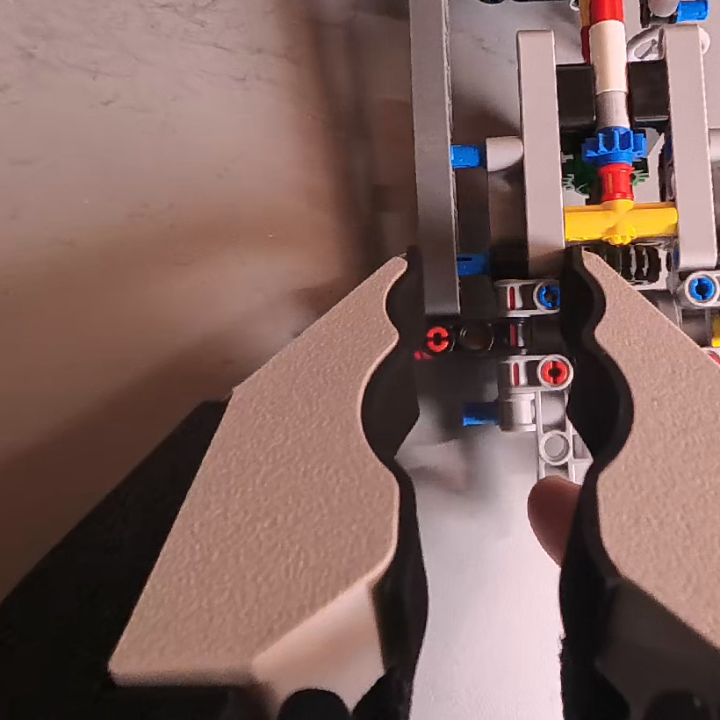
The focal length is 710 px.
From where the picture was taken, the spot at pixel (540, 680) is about one hundred sixty-one millimetres away.
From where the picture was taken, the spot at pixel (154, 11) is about one hundred seventy-two millimetres away.
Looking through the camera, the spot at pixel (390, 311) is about one hundred fifteen millimetres away.
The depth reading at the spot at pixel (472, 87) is one hundred eighty-eight millimetres.
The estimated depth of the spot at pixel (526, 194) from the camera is one hundred forty millimetres.
